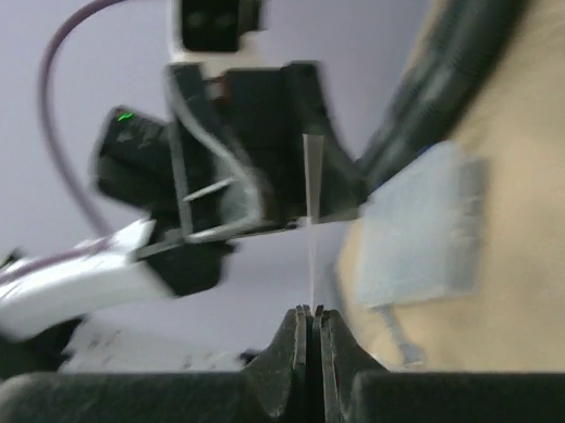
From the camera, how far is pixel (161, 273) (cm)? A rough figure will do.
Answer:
40 centimetres
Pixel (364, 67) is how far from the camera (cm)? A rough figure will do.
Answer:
72 centimetres
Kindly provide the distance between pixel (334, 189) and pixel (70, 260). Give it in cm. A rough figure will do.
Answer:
30 centimetres
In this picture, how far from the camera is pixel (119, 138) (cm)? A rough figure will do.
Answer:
33 centimetres
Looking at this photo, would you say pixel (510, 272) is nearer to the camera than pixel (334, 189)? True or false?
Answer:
false
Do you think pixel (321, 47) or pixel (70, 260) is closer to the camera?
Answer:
pixel (70, 260)
